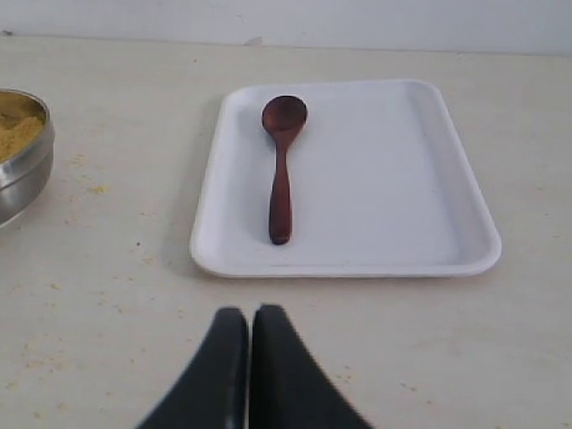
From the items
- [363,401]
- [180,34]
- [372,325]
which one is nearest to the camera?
[363,401]

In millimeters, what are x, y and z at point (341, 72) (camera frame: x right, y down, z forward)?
(56, -144, 620)

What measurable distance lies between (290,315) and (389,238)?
0.311 feet

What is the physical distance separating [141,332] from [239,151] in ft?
0.65

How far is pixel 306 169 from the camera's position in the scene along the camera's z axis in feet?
1.58

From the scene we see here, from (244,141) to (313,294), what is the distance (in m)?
0.19

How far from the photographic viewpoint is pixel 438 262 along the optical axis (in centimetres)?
39.4

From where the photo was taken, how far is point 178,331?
35.7 cm

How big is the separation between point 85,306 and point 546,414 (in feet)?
0.85

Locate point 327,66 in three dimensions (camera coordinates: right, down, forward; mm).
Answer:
(43, -153, 632)

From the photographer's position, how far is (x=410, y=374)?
32.8 centimetres

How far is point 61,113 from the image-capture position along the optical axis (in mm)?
578

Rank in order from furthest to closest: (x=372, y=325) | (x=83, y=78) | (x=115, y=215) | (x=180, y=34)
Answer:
(x=180, y=34), (x=83, y=78), (x=115, y=215), (x=372, y=325)

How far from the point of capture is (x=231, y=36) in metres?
0.68

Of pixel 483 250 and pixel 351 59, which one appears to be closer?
pixel 483 250

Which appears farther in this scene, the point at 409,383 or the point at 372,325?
the point at 372,325

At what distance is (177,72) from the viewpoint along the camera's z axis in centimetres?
64.0

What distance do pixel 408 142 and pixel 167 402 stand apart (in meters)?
0.45

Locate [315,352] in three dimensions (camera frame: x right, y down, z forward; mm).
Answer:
(16, 76, 342)

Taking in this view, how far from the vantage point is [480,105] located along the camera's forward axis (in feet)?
1.82

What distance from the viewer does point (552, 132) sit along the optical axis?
511 millimetres

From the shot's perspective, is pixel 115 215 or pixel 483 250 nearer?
pixel 483 250

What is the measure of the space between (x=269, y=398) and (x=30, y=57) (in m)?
0.70
